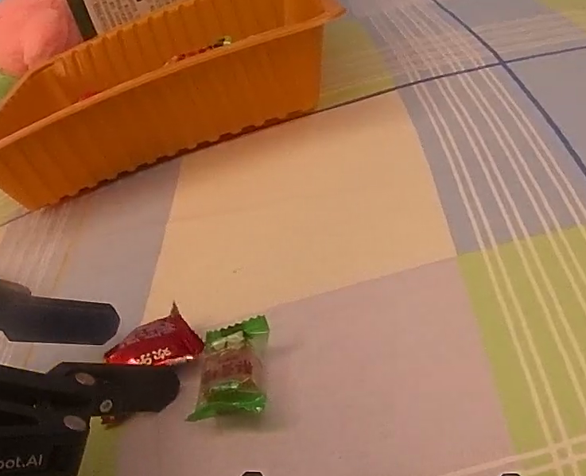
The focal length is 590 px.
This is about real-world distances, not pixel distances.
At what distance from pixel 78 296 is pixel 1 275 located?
0.302 ft

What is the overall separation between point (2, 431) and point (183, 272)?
15.6 centimetres

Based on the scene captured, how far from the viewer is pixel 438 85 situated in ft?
1.191

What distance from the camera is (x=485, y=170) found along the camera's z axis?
0.280m

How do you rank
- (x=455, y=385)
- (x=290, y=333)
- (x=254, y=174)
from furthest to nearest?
1. (x=254, y=174)
2. (x=290, y=333)
3. (x=455, y=385)

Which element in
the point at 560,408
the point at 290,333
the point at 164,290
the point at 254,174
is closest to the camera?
the point at 560,408

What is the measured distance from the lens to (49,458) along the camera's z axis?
148 mm

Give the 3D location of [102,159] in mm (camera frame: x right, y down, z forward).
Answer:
(-124, -54, 374)

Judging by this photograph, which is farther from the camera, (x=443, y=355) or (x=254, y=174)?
(x=254, y=174)

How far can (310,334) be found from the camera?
231mm

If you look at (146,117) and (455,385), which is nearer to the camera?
(455,385)

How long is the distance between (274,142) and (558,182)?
175mm

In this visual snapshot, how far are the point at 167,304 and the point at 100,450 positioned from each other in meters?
0.079

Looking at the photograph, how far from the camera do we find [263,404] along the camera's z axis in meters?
0.200

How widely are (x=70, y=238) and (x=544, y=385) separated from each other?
0.959 feet

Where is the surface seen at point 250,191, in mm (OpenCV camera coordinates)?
(-24, -26, 330)

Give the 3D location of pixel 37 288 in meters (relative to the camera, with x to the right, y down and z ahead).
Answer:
(-0.151, 0.024, 0.329)

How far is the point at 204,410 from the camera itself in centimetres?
20.6

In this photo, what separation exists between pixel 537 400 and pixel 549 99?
0.206m

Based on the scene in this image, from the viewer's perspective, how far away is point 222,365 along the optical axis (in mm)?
214

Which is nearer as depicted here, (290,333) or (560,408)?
(560,408)

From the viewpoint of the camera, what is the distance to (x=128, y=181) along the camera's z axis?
1.278 feet

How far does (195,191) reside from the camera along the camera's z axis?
350mm
